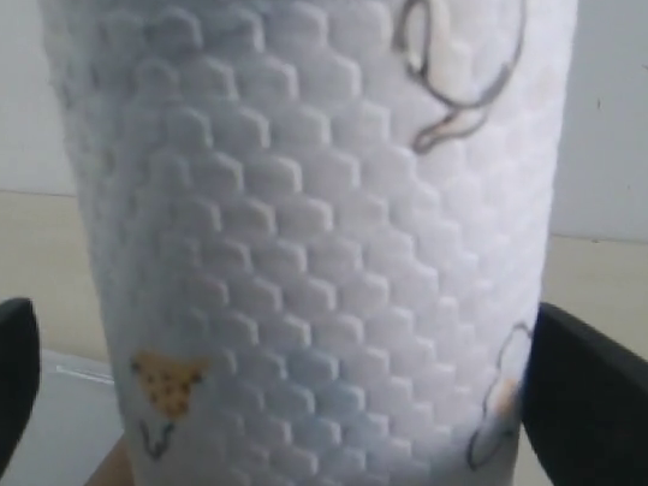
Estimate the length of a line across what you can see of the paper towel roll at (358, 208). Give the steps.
True size ≈ 7.0 cm
Endpoints: (81, 208), (548, 208)
Apparent size = 548 - 81 = 467 px
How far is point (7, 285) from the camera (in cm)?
44.1
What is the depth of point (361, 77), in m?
0.066
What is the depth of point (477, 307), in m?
0.082
